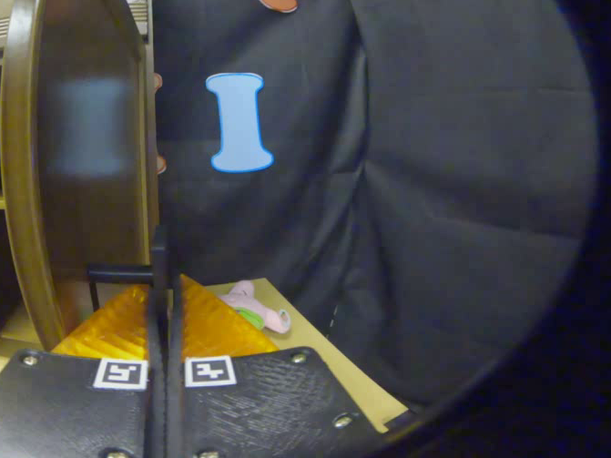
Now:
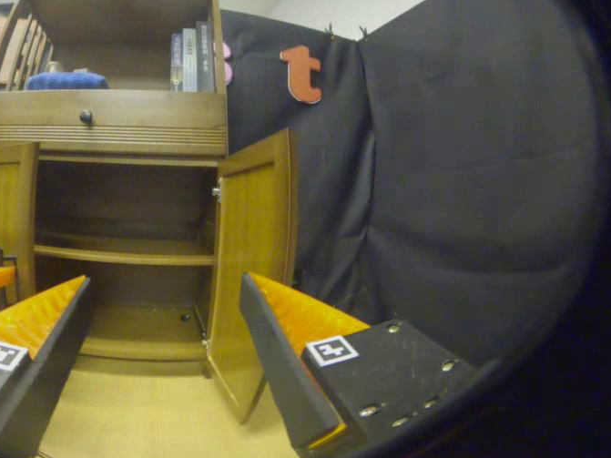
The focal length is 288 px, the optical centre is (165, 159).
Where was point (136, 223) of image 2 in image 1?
hidden
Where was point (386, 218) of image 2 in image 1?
[386, 151]
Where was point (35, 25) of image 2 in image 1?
out of view
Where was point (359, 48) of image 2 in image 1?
out of view
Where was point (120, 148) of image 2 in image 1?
out of view
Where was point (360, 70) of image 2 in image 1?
out of view
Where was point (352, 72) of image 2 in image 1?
out of view
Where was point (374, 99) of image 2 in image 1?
[361, 14]
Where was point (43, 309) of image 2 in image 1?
moved
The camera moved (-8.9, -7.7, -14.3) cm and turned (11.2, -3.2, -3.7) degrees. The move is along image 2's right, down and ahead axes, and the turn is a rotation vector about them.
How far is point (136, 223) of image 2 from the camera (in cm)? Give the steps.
Same point in image 1: hidden, so can't triangulate
Depth by eye ≈ 67.2 cm
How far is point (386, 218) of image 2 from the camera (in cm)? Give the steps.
Same point in image 1: (386, 151)
Lens distortion: too large to triangulate
Depth by eye ≈ 62.1 cm
